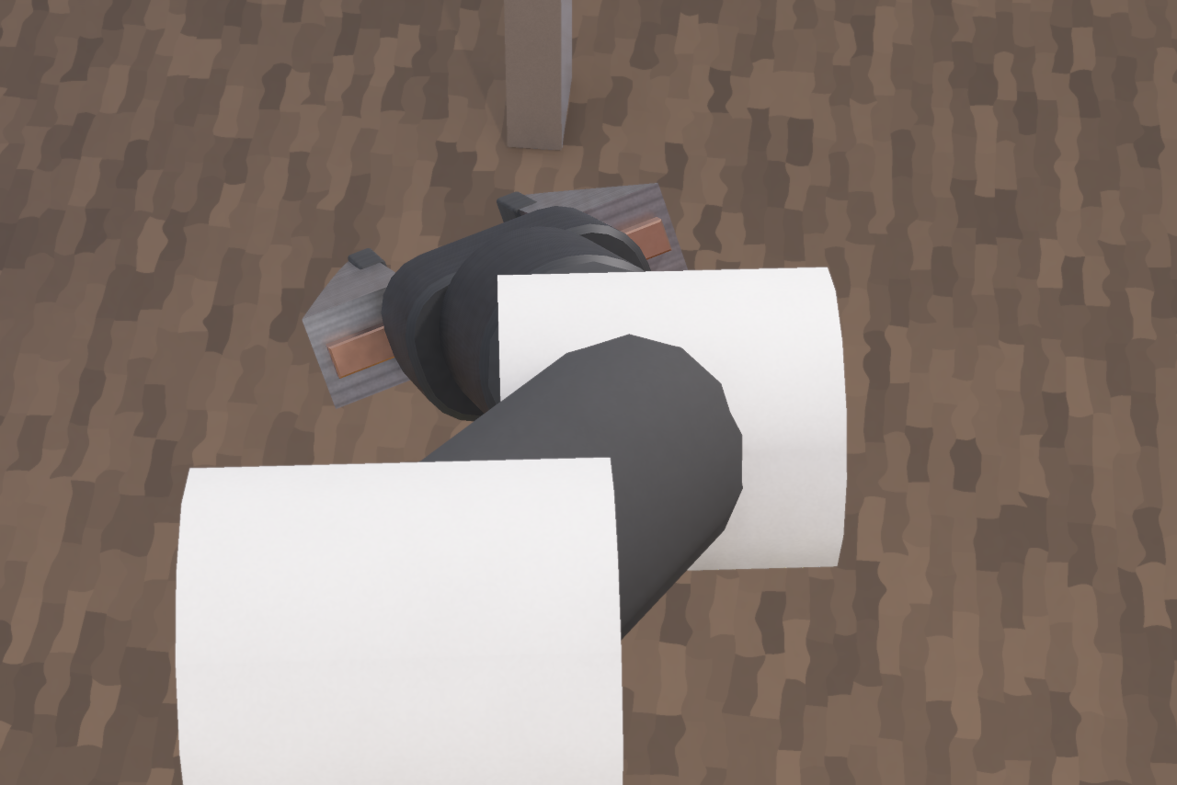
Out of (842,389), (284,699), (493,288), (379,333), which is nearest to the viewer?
(284,699)

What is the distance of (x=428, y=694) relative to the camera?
0.403 metres

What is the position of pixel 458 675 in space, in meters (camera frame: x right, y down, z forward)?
(-0.018, 0.040, 0.403)

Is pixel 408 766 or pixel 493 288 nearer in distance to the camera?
pixel 408 766

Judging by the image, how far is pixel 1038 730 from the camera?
6.839 ft

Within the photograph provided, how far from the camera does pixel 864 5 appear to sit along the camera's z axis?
2645 mm

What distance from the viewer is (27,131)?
8.274 feet

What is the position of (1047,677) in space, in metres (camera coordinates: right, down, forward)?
(0.339, 0.211, 2.117)

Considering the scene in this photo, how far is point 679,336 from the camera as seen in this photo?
52.2 cm

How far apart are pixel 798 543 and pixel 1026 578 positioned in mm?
1681

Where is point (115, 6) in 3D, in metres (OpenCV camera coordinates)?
(-0.435, -0.355, 2.639)

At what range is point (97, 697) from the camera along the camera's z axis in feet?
6.894

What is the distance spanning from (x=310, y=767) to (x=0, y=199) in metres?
2.120

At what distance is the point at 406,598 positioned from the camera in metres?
0.404

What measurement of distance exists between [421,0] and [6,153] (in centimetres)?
41.2

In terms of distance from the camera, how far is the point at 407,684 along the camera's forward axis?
15.85 inches

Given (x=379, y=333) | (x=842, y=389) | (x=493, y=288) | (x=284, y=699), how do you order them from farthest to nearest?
(x=379, y=333), (x=493, y=288), (x=842, y=389), (x=284, y=699)

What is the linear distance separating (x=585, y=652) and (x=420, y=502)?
0.033 metres

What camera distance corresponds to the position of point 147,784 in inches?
80.66

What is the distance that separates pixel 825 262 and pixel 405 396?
0.379 m

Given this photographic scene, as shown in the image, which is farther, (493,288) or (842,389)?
(493,288)

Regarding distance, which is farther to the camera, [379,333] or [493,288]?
[379,333]

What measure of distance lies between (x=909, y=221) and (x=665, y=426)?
1980 mm
